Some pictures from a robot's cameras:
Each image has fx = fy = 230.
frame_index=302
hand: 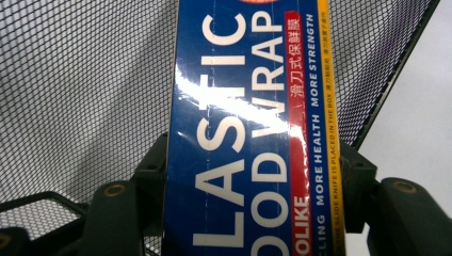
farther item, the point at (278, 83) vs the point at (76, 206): the point at (76, 206)
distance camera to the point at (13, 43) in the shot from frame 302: 0.202 metres
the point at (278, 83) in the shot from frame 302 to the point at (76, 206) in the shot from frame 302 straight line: 0.199 metres
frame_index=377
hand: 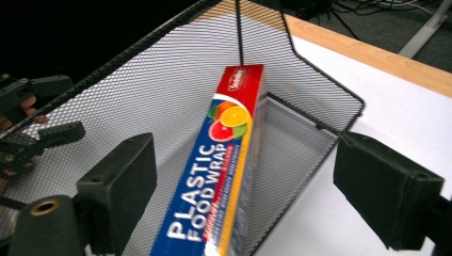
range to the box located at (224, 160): 0.198 metres
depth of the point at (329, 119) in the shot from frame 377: 0.292 metres
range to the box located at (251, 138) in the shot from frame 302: 0.073 metres
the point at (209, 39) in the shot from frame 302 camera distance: 0.080 metres
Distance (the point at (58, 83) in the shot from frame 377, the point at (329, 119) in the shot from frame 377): 0.350 metres
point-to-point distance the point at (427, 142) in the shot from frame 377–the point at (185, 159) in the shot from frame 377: 0.308 metres
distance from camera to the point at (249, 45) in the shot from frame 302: 0.078 metres
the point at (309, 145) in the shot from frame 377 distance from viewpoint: 0.301 metres
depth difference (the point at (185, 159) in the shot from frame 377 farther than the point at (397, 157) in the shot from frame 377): 0.238 metres
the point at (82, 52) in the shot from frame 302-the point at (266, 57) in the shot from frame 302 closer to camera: the point at (266, 57) in the shot from frame 302
